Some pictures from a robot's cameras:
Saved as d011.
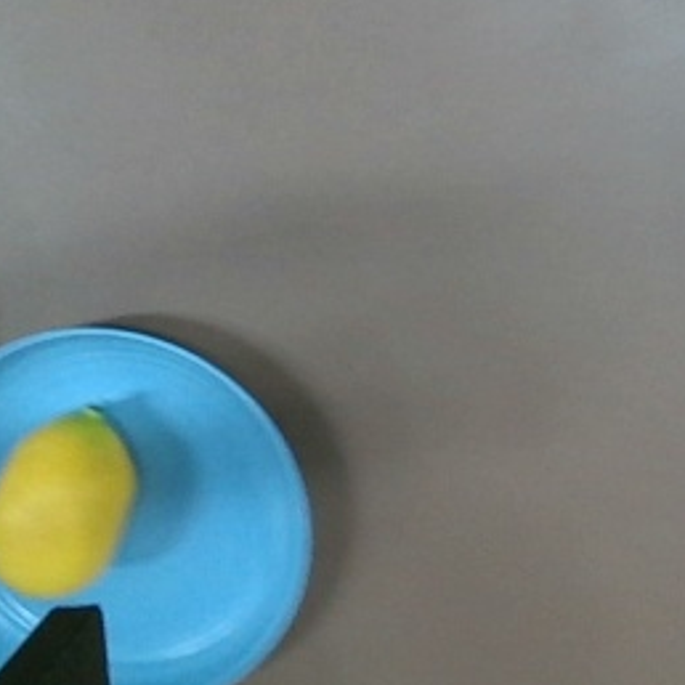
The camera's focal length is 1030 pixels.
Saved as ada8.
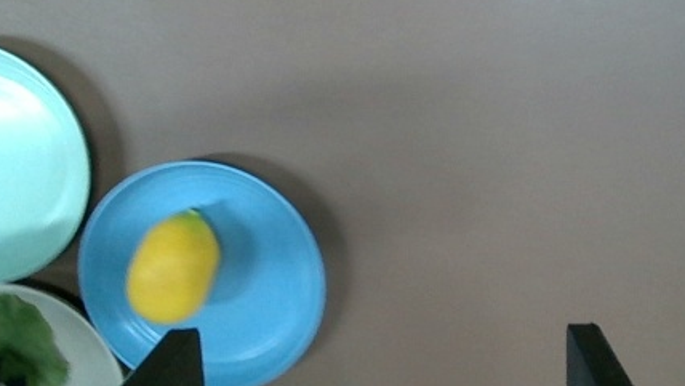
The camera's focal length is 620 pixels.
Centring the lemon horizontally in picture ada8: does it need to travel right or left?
Right.
